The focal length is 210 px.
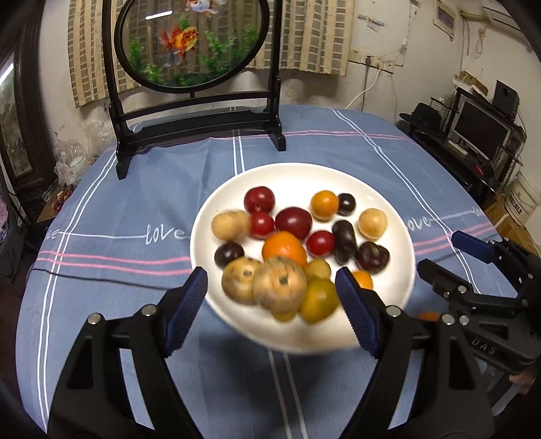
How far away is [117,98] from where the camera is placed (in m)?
0.284

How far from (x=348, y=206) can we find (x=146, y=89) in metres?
1.087

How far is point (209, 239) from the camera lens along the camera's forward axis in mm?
219

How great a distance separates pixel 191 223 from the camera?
251 millimetres

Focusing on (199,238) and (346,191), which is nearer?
(199,238)

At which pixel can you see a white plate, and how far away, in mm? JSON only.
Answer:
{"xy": [396, 218], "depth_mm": 236}

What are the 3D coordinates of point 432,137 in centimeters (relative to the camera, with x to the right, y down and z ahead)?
(89.6, -42.6, 82.6)

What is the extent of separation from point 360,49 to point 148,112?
3.659ft

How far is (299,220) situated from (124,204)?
0.272 metres

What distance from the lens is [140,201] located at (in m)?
0.280

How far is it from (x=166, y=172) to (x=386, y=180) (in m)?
0.396

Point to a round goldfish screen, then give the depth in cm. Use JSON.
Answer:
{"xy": [193, 44], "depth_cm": 26.9}

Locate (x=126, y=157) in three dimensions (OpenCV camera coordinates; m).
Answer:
(-0.302, -0.121, 0.351)

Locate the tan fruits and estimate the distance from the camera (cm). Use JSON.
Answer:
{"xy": [279, 287], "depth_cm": 14.5}

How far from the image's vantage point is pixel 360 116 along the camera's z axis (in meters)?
0.554

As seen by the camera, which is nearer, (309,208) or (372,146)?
(309,208)

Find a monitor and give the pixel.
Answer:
(480,132)

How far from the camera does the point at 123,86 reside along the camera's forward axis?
0.693 m

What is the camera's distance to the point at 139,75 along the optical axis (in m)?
0.269

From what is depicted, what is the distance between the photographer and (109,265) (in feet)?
0.644

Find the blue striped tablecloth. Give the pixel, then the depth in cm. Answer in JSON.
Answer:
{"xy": [118, 209], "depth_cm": 26.6}

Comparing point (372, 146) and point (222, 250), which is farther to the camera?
point (372, 146)
